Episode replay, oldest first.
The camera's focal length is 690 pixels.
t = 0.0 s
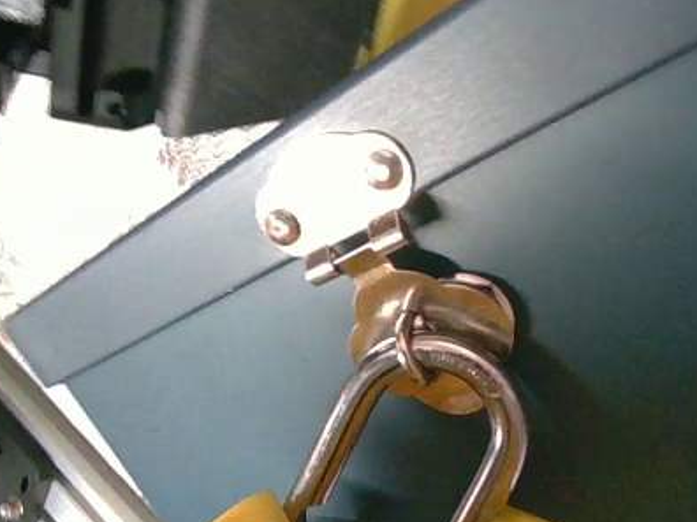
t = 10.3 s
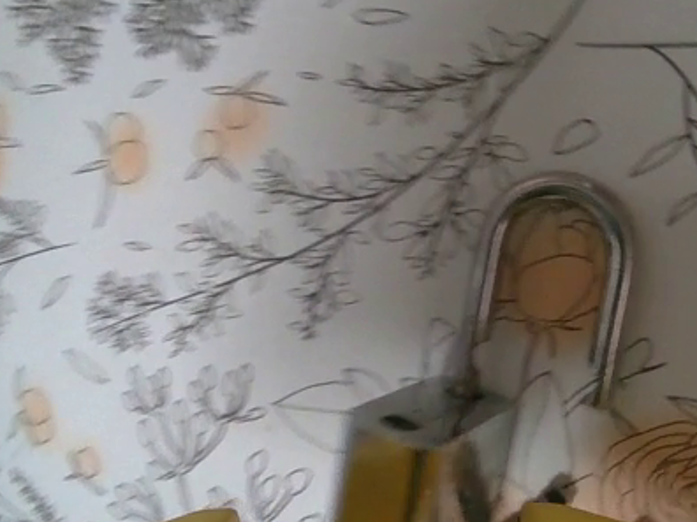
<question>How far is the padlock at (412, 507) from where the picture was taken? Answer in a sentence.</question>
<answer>The camera is separated from the padlock at (412, 507) by 3.6 in.</answer>
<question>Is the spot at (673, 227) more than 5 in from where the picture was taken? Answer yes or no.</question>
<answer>No.</answer>
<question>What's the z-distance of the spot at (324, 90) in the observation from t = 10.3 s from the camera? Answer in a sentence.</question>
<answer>The range from the camera to the spot at (324, 90) in the observation from t = 10.3 s is 4.8 in.</answer>
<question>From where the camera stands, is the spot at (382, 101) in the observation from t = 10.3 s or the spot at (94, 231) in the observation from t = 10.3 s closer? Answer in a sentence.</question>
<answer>Comparing the spot at (382, 101) in the observation from t = 10.3 s and the spot at (94, 231) in the observation from t = 10.3 s, the smaller distance from the camera belongs to the spot at (382, 101) in the observation from t = 10.3 s.</answer>
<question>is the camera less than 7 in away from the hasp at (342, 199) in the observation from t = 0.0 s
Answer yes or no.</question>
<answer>Yes.</answer>
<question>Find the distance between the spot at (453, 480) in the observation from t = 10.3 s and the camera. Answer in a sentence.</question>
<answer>As far as I can tell, the spot at (453, 480) in the observation from t = 10.3 s is 3.8 in from the camera.</answer>
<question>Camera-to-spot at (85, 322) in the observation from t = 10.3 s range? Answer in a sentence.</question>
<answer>In camera coordinates, the spot at (85, 322) in the observation from t = 10.3 s has a depth of 6.2 in.</answer>
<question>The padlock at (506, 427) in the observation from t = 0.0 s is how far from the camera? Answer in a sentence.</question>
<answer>The distance between the lens and the padlock at (506, 427) in the observation from t = 0.0 s is 3.3 in.</answer>
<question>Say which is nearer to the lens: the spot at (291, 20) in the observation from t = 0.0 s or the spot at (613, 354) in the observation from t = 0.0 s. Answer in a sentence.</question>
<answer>Out of the spot at (291, 20) in the observation from t = 0.0 s and the spot at (613, 354) in the observation from t = 0.0 s, closest to the camera is the spot at (613, 354) in the observation from t = 0.0 s.</answer>
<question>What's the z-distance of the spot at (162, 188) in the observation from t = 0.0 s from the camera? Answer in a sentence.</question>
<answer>Seen from the camera, the spot at (162, 188) in the observation from t = 0.0 s lies at a depth of 13.5 in.</answer>
